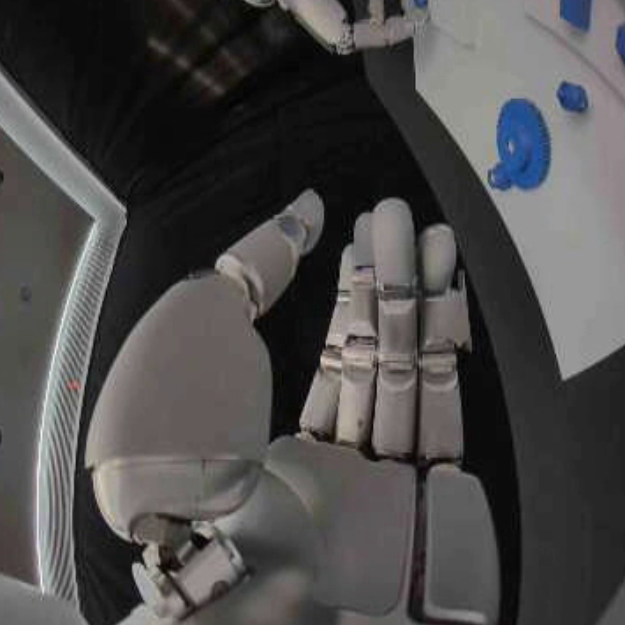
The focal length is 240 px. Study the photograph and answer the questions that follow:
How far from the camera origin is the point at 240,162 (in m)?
1.06

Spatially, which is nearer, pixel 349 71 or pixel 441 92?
pixel 441 92

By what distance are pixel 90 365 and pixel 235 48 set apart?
163.7 cm

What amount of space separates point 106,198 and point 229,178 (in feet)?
3.06

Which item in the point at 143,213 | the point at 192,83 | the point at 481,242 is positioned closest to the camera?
the point at 481,242

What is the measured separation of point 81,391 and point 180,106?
1.45 m

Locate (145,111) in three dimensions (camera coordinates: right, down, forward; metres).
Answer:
(-0.883, -0.870, 0.906)

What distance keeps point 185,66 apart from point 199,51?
9.3 centimetres

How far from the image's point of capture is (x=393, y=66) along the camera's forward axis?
1.205 feet

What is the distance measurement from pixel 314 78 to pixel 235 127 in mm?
488

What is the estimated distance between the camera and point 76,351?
96.0 cm

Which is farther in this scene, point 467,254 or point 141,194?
point 141,194

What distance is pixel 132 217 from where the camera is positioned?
1.29 metres

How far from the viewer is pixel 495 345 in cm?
28.2

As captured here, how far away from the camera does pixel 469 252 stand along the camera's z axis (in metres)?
0.32

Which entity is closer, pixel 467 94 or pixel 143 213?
pixel 467 94

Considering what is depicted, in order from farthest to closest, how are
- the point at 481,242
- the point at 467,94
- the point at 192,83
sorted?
the point at 192,83 → the point at 481,242 → the point at 467,94

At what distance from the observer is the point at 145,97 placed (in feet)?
2.78

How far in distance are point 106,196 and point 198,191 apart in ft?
2.40

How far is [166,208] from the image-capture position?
116.9 cm

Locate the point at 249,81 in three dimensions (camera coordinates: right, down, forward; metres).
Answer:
(-0.307, -0.957, 0.984)

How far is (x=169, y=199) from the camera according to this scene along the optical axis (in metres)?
1.18

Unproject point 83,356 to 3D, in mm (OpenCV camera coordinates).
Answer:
(-1348, 229, 1003)
